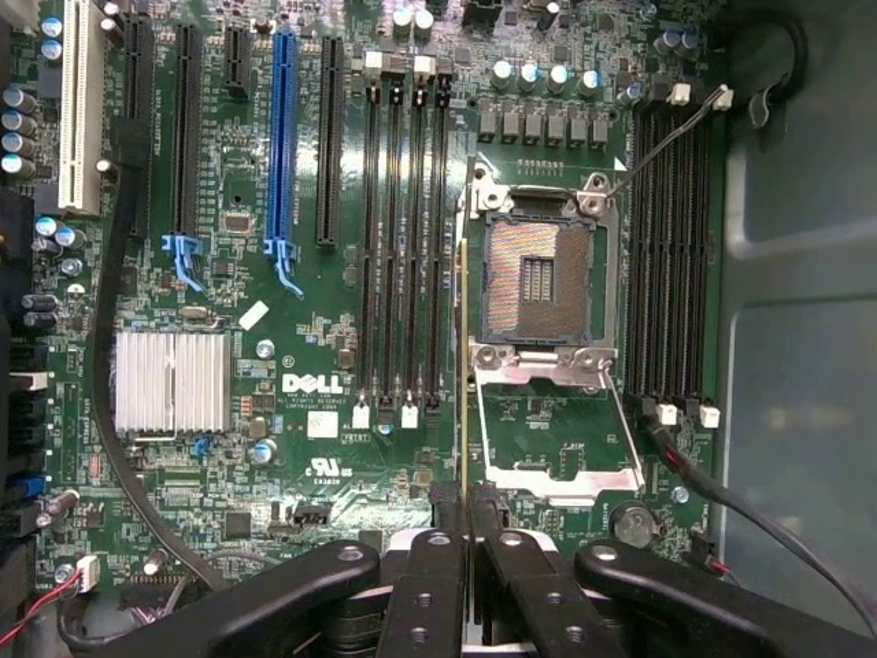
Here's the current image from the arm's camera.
Q1. position of the heatsink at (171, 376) wrt camera, x right, y down, z forward, units cm?
A1. (-11.2, 1.7, 22.6)

